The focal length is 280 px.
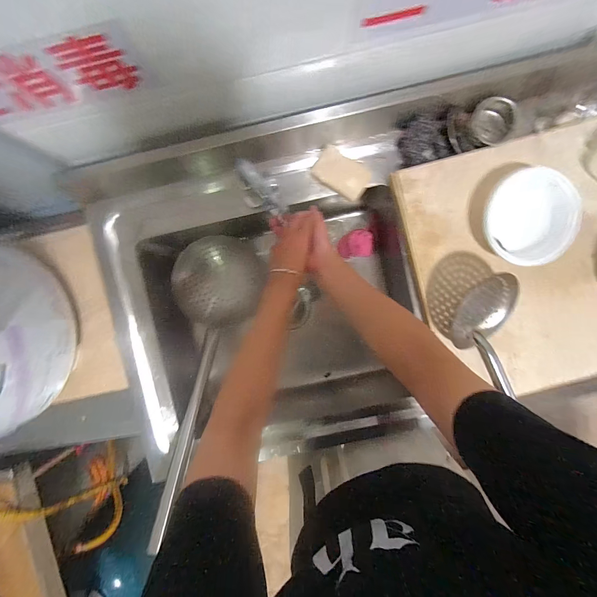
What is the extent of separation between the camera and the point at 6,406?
430mm

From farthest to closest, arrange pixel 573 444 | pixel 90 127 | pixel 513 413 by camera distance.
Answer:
pixel 90 127 > pixel 513 413 > pixel 573 444

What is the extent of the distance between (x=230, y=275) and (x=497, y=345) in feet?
1.930

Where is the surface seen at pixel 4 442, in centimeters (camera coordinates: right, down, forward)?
(-71.9, 35.4, 68.4)

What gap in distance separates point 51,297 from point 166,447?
35.1cm

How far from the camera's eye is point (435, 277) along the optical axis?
497mm

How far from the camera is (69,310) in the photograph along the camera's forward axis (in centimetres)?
51.7

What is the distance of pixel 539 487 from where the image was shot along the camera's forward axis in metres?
0.260

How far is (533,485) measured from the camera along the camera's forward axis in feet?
0.869

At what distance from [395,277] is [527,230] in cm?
25.3

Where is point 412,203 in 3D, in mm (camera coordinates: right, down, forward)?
(198, -166, 486)

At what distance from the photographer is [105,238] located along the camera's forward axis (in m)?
0.543

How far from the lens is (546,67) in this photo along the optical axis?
0.487 meters

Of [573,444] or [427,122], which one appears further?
[427,122]

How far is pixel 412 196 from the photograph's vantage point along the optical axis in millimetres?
489

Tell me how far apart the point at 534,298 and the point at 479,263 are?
114 millimetres

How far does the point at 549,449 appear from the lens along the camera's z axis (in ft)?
0.814

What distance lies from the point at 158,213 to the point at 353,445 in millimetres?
608

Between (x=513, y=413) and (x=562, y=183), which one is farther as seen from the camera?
(x=562, y=183)

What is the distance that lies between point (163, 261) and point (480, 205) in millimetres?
629

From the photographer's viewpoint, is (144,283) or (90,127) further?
(144,283)

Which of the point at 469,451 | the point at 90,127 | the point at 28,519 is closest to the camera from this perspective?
the point at 469,451

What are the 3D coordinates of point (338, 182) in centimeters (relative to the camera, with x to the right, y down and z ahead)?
(7.3, -21.4, 51.2)
